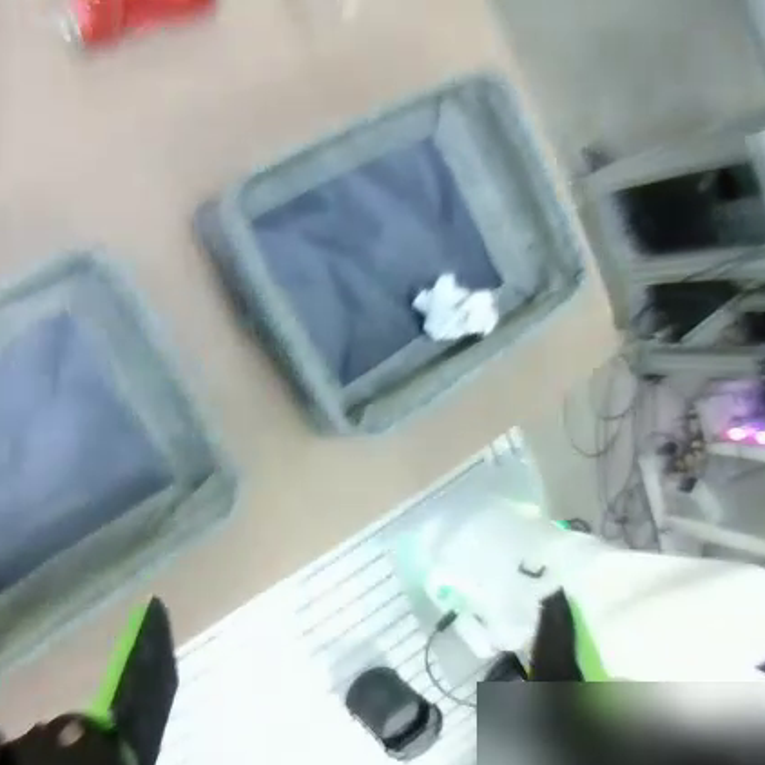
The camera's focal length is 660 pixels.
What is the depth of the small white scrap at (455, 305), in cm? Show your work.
Real size: about 5.6 cm
Endpoints: (451, 275), (460, 338)
Size in pixels = sqrt((460 - 451)^2 + (338 - 275)^2) = 64 px
Depth = focal length * real size / size in pixels = 660 * 5.6 / 64 = 57.7 cm
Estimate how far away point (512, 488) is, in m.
0.808
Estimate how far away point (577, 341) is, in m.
0.666
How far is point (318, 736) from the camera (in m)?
0.773
